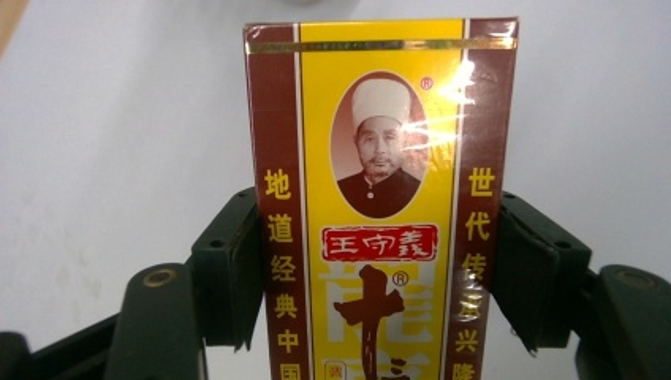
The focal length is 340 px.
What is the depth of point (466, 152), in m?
0.079
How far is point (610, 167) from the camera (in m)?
0.157
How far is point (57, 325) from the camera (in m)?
0.239
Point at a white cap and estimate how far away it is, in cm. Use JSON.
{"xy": [380, 98], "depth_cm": 7.7}
